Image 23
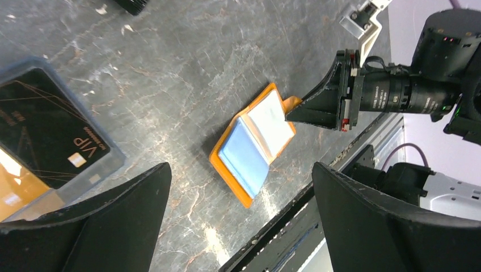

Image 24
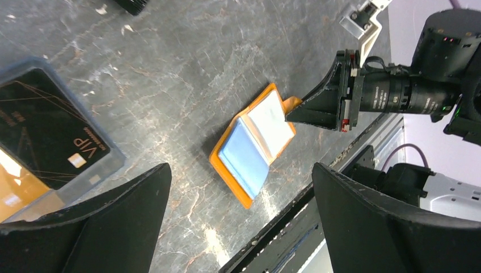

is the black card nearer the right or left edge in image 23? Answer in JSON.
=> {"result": "left"}
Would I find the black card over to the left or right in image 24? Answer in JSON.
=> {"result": "left"}
